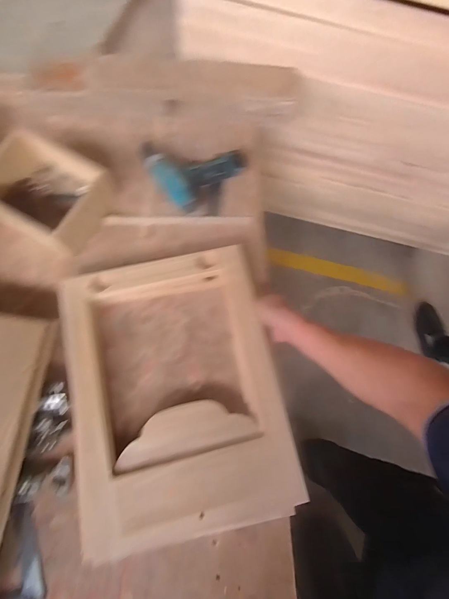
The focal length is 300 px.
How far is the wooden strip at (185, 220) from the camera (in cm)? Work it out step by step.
Edges: (103, 220), (251, 220)
Real size ≈ 31.6 cm
Apparent size = 251 - 103 = 148 px
Distance = focal length * real size / apparent size = 300 * 31.6 / 148 = 64.1 cm
